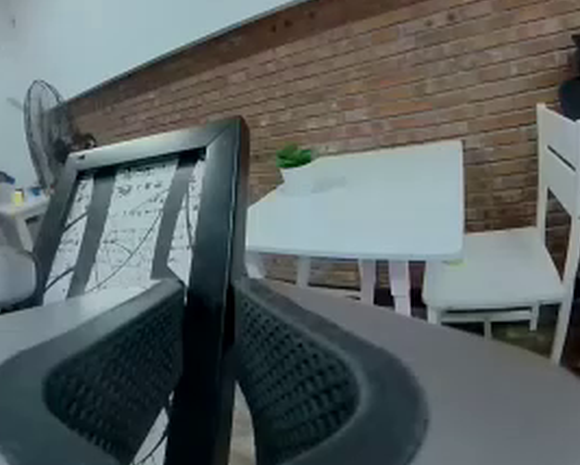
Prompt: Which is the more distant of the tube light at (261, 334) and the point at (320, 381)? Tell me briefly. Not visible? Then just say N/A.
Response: N/A

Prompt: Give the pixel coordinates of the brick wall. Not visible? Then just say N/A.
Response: (492, 46)

